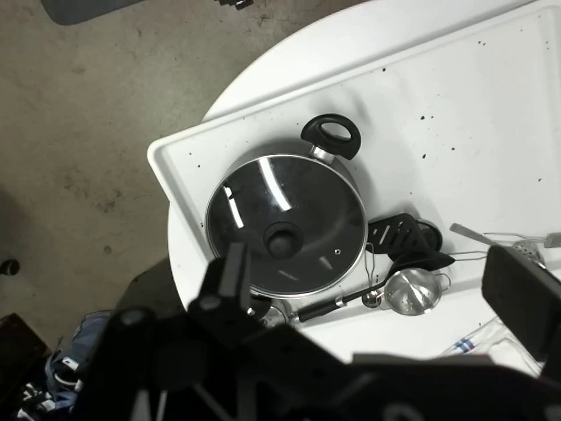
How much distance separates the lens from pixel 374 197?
0.736 metres

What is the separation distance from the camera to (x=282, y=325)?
10.0 centimetres

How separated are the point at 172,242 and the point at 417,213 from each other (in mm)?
456

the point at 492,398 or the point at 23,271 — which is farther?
the point at 23,271

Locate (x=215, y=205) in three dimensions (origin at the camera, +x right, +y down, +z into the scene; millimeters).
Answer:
(-99, -8, 659)

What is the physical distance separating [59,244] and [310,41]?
1.515 m

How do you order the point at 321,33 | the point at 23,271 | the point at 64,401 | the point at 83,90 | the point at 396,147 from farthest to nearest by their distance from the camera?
the point at 23,271
the point at 64,401
the point at 83,90
the point at 396,147
the point at 321,33

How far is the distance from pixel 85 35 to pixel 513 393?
5.103 ft

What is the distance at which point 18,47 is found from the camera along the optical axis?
1.397m

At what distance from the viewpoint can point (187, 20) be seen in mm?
1318

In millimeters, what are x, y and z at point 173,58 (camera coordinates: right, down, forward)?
(-340, -486, 1375)

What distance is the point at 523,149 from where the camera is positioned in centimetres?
66.8

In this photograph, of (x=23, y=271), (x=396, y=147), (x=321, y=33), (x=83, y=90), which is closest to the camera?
(x=321, y=33)

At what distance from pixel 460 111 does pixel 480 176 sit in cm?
11.5

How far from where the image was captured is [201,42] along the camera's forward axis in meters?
1.344

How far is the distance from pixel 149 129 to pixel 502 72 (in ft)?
3.836

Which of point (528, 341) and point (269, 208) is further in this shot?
point (269, 208)

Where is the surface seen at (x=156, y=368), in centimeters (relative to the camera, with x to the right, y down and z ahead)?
(-3.0, 3.9, 10.5)

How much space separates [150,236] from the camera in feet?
5.604

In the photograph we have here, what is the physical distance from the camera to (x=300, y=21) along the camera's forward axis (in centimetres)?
128.8

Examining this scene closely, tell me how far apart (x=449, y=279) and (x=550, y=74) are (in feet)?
1.220

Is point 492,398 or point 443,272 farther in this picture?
point 443,272

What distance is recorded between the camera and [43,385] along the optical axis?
175.6cm
